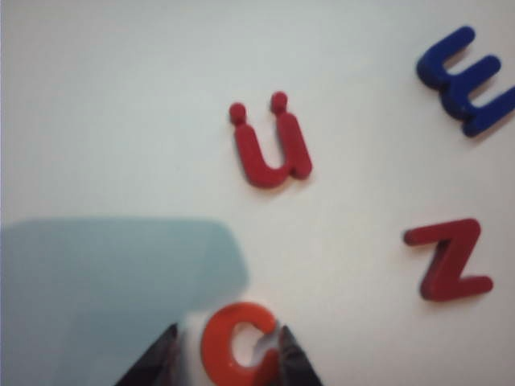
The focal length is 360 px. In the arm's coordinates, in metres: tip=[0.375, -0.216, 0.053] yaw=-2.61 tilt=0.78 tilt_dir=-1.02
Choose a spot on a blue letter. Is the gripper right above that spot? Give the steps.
Blue letter: pixel (471, 80)
Spot straight below the gripper: (232, 336)
Error right in the picture: about 0.076 m
Error up in the picture: about 0.082 m
Picture right, in the arm's axes = (cos(yaw), sin(yaw)) = (cos(-2.61), sin(-2.61)) = (-0.862, -0.507)
Picture up, in the arm's axes = (-sin(yaw), cos(yaw)) = (0.507, -0.862)
Move = error right * picture right + error up * picture up = 0.076 * (-0.862, -0.507) + 0.082 * (0.507, -0.862) = (-0.024, -0.109) m
Target = tip + move = (0.375, -0.216) + (-0.024, -0.109) = (0.351, -0.325) m
Distance to move = sqrt((-0.024)^2 + (-0.109)^2) = 0.112 m
Lined up (within 0.02 m)? 0.112 >= 0.02, so no
